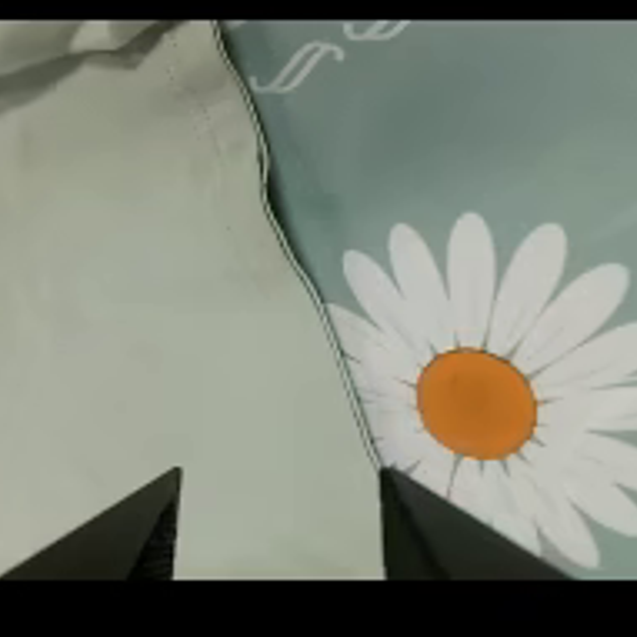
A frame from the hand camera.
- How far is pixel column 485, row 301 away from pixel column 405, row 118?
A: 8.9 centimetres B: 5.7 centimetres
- B
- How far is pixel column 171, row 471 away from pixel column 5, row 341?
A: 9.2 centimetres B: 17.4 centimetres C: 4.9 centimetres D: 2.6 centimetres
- B
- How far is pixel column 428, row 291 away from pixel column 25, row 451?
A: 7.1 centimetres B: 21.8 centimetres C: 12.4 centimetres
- B
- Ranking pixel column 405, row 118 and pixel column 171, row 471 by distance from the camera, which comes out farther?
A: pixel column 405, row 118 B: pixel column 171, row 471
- A
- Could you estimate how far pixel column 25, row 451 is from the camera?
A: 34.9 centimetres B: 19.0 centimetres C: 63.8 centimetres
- A
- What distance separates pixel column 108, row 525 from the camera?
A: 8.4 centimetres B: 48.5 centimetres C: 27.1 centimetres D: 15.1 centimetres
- D
